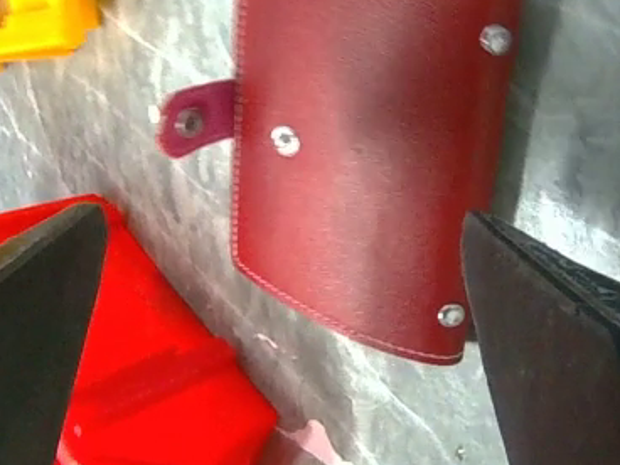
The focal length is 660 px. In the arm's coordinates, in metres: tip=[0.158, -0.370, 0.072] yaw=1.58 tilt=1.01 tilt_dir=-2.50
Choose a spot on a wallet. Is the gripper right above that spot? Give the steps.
Wallet: pixel (359, 110)
Going straight down, the gripper lands at: (378, 202)
Offset right in the image ≈ -0.005 m
Offset up in the image ≈ 0.024 m
Image right, in the arm's axes = (cos(yaw), sin(yaw)) = (cos(1.58), sin(1.58)) = (-0.009, 1.000)
Image up, in the arm's axes = (-sin(yaw), cos(yaw)) = (-1.000, -0.009)
Move = offset right · image right + offset up · image up = -0.005 · (-0.009, 1.000) + 0.024 · (-1.000, -0.009) = (-0.024, -0.005) m
Target = tip + move = (0.158, -0.370) + (-0.024, -0.005) = (0.134, -0.375) m
Distance to move = √((-0.024)² + (-0.005)²) = 0.025 m
Lined up (within 0.02 m)? 0.025 ≥ 0.02, so no
